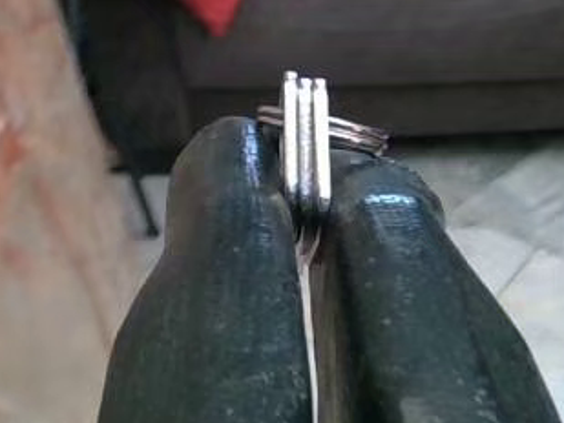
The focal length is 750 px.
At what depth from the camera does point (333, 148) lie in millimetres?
91

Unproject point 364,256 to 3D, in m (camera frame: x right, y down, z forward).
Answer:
(0.007, 0.004, 0.070)

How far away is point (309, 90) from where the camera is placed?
3.57 inches

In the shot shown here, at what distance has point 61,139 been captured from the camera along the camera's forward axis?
59.5 cm

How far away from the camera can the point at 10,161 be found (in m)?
0.488

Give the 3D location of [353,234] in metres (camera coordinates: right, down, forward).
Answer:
(0.007, 0.002, 0.074)

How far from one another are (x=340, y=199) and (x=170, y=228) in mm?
18

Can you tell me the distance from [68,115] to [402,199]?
584 mm

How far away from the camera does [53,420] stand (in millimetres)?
525

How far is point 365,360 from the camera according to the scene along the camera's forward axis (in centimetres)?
6.3

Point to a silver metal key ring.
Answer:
[303, 141]

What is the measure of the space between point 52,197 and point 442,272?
1.740 ft

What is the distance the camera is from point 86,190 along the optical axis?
64.9cm

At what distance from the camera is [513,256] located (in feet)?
4.170
